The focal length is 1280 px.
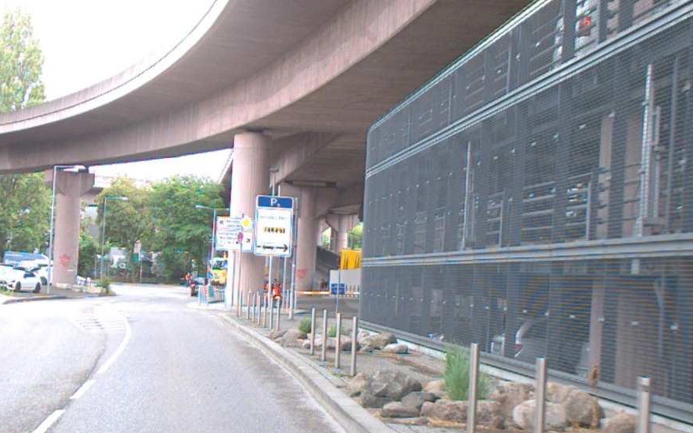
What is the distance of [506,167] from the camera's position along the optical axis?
75.9ft

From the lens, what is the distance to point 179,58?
202 ft

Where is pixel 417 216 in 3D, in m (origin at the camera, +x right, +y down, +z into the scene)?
(1.70, 0.00, 31.26)

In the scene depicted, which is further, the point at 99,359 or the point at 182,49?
the point at 182,49

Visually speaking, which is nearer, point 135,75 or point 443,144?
point 443,144

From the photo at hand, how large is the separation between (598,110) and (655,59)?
220 centimetres

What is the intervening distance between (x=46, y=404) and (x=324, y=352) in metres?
9.35

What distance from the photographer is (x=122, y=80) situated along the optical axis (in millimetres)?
76862

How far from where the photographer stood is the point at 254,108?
208 feet

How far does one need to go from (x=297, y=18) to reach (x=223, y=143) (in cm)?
2802

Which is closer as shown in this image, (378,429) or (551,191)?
(378,429)

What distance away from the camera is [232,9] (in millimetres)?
49153

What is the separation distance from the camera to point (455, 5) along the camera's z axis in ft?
112

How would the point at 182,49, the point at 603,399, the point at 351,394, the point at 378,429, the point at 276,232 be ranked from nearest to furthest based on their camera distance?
the point at 378,429 < the point at 351,394 < the point at 603,399 < the point at 276,232 < the point at 182,49

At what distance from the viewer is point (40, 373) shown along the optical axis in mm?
20090

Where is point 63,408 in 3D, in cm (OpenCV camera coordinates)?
(-342, 222, 1514)

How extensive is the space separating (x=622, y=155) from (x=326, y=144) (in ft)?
199

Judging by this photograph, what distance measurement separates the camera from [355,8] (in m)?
45.1

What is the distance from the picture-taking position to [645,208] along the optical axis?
53.2 ft

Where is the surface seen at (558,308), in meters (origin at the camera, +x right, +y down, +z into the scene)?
(3.20, 1.34, 19.73)

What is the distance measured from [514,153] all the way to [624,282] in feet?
12.0

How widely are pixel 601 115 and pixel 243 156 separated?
4931 centimetres

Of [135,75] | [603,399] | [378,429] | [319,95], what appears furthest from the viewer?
[135,75]
